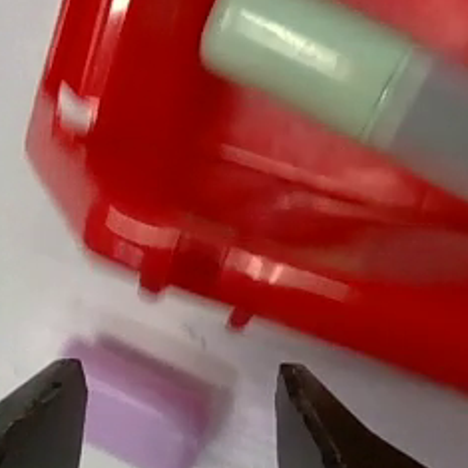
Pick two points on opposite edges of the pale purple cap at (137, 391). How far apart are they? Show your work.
Actual size ~ 2.6 cm
Edge pixels: (109, 452), (153, 358)
Apparent size = sqrt((153 - 109)**2 + (452 - 358)**2) = 104 px
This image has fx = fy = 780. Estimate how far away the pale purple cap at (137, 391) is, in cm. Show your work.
Depth = focal length * actual size / apparent size = 780 * 2.6 / 104 = 19.5 cm
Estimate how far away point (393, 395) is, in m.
0.181
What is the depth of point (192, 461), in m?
0.187
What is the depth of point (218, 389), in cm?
19.4
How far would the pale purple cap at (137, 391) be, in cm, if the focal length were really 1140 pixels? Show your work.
Depth = focal length * actual size / apparent size = 1140 * 2.6 / 104 = 28.5 cm
